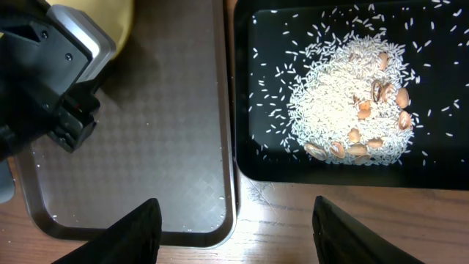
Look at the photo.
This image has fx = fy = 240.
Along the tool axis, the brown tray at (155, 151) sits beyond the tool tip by 19 centimeters.
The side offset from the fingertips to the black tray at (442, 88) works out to 21 centimeters to the right.
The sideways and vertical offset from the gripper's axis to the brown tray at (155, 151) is 10 centimeters to the left and 8 centimeters down.
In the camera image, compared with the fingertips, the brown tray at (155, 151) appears higher.
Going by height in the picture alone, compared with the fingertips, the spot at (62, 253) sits lower.
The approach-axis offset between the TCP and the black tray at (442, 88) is 16 centimeters.
